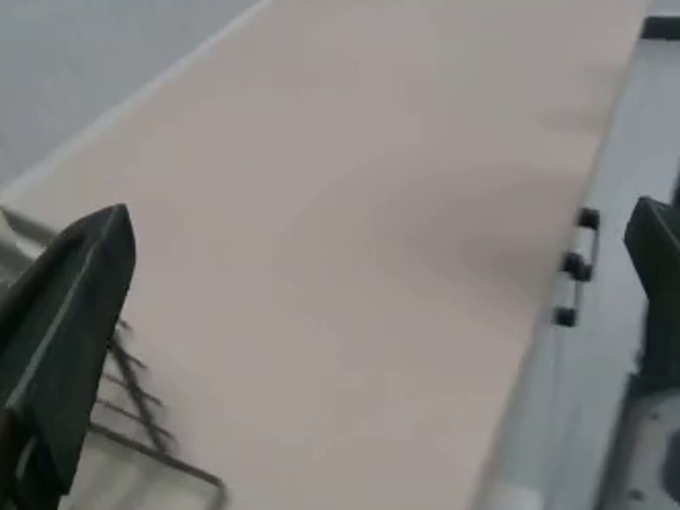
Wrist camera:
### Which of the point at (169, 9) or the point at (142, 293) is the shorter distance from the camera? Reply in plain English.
That would be the point at (142, 293).

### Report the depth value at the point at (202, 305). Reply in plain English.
Roughly 538mm.

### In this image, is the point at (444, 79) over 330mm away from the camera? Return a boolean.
True

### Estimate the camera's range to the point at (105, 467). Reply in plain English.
Depth: 425mm.

